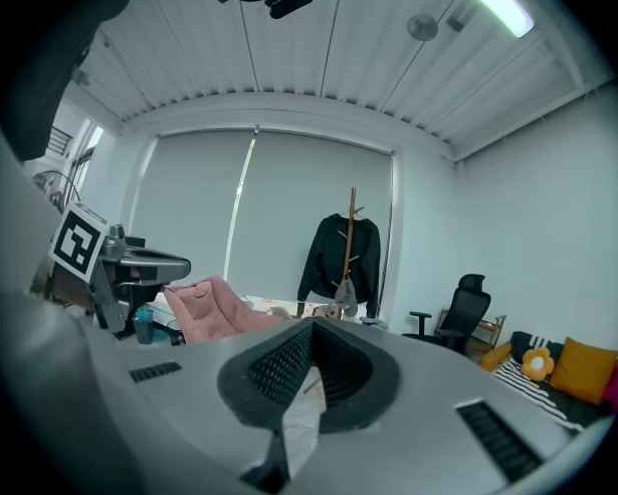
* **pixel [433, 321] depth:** 143 cm
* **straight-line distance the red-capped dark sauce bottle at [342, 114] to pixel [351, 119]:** not visible
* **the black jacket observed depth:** 115 cm
